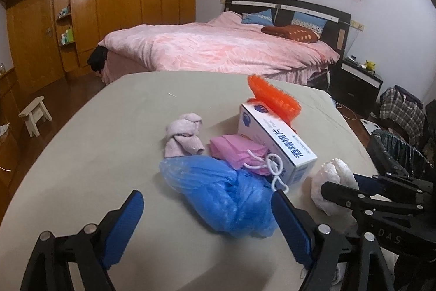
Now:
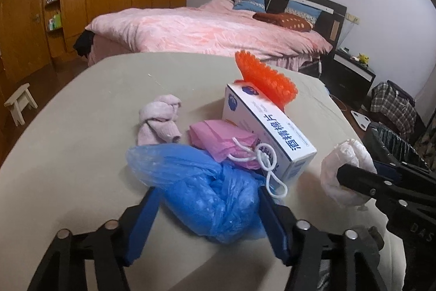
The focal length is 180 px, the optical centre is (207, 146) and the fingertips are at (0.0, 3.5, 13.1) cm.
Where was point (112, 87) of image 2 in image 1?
[135, 104]
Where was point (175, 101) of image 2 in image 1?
[197, 119]
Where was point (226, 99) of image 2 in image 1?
[240, 117]
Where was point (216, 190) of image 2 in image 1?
[230, 194]
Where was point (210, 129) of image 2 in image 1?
[228, 142]
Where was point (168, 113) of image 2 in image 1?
[191, 129]
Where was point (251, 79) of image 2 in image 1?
[262, 99]
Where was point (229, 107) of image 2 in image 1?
[243, 123]
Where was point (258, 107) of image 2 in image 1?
[268, 123]
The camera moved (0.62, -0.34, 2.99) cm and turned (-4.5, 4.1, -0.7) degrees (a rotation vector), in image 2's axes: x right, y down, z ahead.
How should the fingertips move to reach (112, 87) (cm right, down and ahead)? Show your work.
In image 1: (135, 104)
Lens distortion: too large to triangulate
Estimated depth ≈ 26.4 cm
Right of the camera ≈ -16.3 cm
Down from the camera ≈ -10.0 cm
Offset = (right, down, depth) - fingertips = (-16.3, -10.0, 26.4) - (0.0, 3.5, 13.1) = (-16.3, -13.5, 13.3) cm
Would closing now pinch that exact spot? no
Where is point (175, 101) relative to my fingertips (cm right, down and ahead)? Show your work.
In image 1: (197, 119)
Lens distortion: small
With the camera's turn undone = (197, 119) rotated by (4.5, -4.1, 0.7) degrees = (184, 104)
Parallax in x = 184 - 175 = 9 px, too small to triangulate
Estimated depth ≈ 18.3 cm
Right of the camera ≈ -3.4 cm
Down from the camera ≈ -4.7 cm
Offset = (right, down, depth) - fingertips = (-3.4, -4.7, 18.3) - (0.0, 3.5, 13.1) = (-3.4, -8.2, 5.2) cm
Would closing now pinch that exact spot? no
